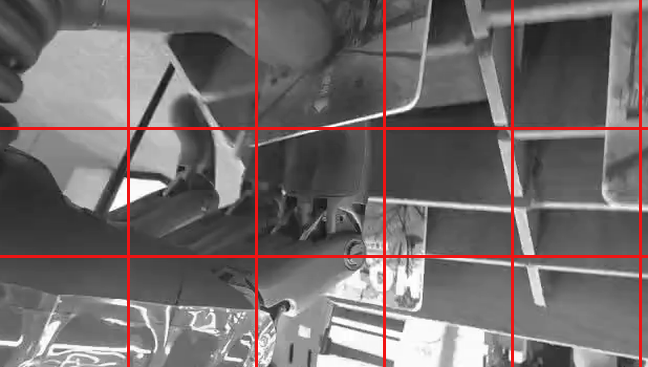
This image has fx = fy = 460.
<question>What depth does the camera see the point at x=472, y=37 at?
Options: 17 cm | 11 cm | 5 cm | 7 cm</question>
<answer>11 cm</answer>
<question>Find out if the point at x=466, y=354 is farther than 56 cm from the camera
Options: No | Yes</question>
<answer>No</answer>
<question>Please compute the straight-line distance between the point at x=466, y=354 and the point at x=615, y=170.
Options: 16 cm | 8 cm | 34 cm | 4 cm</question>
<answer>34 cm</answer>
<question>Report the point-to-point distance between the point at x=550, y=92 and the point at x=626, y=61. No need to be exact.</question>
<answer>2 cm.</answer>
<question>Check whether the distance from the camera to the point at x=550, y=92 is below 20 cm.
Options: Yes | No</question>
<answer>Yes</answer>
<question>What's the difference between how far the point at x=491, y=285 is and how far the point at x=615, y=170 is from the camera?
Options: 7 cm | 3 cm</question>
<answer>7 cm</answer>
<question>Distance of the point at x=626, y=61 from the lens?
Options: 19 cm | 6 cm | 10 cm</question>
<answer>10 cm</answer>
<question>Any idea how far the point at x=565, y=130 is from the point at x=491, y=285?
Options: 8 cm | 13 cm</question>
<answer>8 cm</answer>
